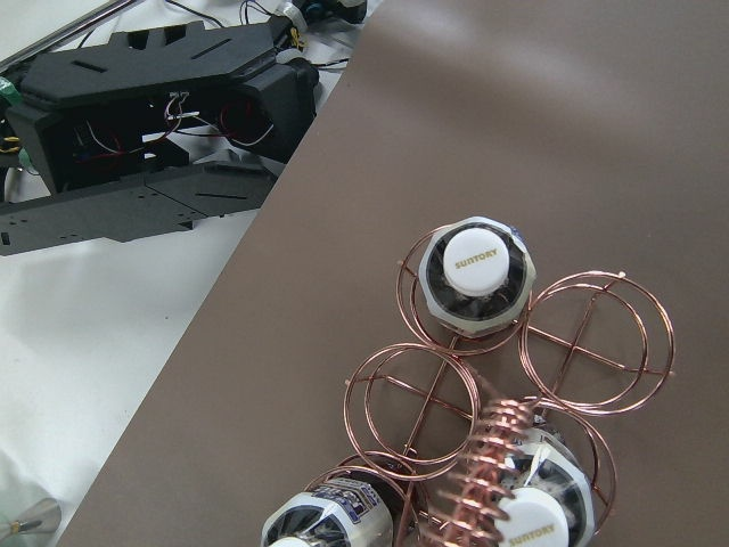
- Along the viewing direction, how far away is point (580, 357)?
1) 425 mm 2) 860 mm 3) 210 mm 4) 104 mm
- 1)
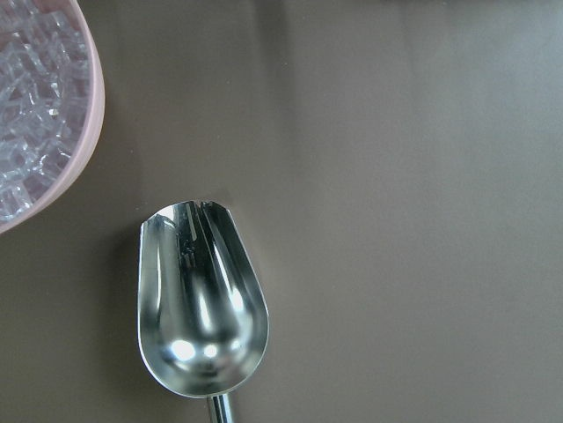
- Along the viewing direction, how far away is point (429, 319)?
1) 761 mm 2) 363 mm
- 2)
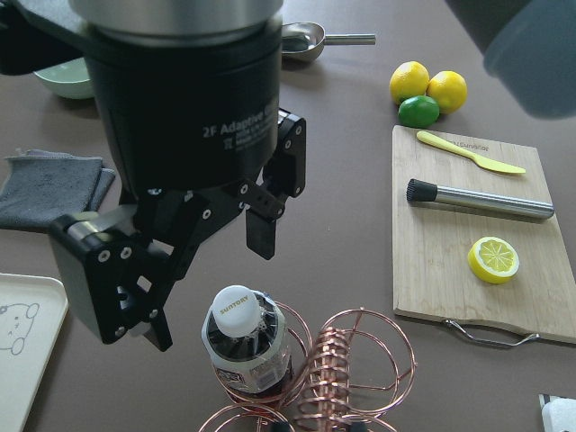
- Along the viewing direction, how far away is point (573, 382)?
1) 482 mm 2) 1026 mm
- 1)
